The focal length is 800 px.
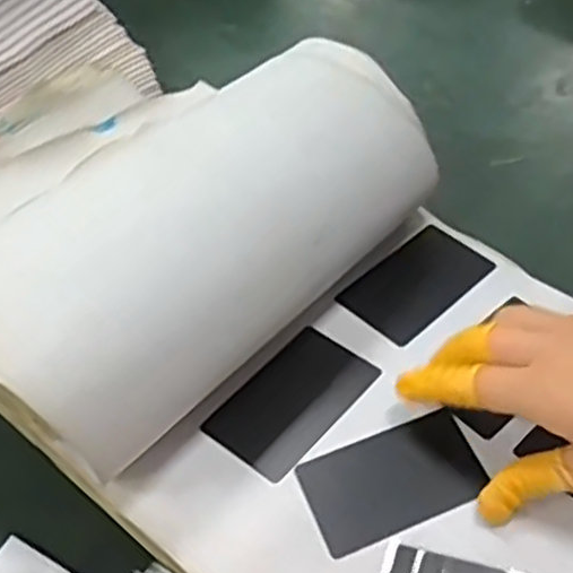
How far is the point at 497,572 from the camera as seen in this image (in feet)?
1.104

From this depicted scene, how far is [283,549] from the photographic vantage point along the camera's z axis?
365 millimetres

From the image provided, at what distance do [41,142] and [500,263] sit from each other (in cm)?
33.5

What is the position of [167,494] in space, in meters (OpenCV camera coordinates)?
(-0.055, 0.101, 0.391)

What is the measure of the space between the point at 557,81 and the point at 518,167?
141mm

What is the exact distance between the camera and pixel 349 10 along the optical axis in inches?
30.15

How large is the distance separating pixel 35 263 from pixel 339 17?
1.529 ft

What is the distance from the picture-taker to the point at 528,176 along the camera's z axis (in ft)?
1.853

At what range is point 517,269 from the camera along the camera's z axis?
1.511ft

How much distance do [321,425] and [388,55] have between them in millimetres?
413

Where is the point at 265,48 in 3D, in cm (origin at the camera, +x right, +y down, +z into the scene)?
(-1.2, -20.0, 72.6)

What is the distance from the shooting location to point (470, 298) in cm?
45.3

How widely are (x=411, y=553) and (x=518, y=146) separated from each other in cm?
35.1

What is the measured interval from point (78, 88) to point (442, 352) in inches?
15.02

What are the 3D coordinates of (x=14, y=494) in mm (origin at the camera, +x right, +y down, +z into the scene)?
(-141, 113, 448)

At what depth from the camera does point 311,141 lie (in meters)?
0.444

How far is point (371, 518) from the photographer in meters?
0.372

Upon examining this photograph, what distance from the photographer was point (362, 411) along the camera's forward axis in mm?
410
